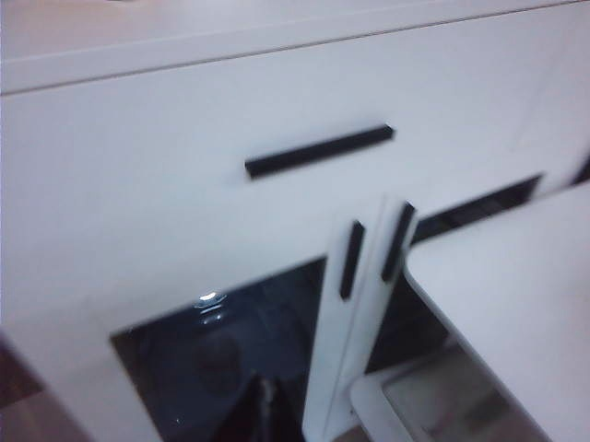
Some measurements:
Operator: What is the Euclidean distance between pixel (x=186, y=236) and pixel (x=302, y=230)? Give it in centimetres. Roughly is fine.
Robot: 13 centimeters.
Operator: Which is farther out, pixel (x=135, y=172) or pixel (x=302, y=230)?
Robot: Pixel (x=302, y=230).
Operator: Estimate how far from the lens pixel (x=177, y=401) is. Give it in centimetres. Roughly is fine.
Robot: 67 centimeters.
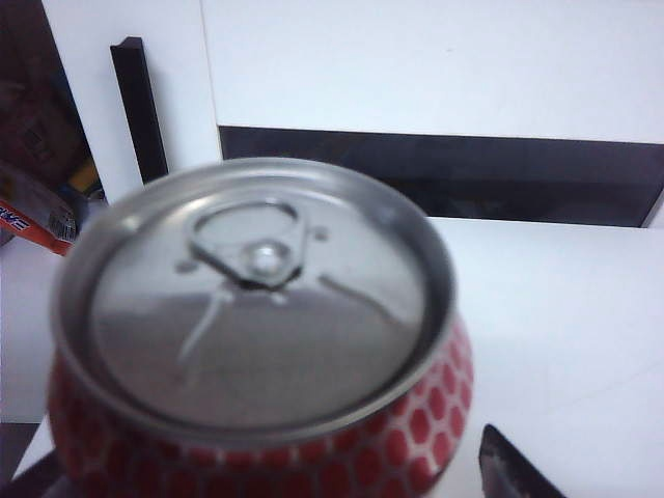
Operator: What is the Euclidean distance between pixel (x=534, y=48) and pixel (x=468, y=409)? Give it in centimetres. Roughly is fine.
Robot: 16 centimeters.
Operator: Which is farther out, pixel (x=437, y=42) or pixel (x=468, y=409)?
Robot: Pixel (x=437, y=42).
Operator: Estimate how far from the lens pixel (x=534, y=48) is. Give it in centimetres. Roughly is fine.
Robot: 22 centimeters.
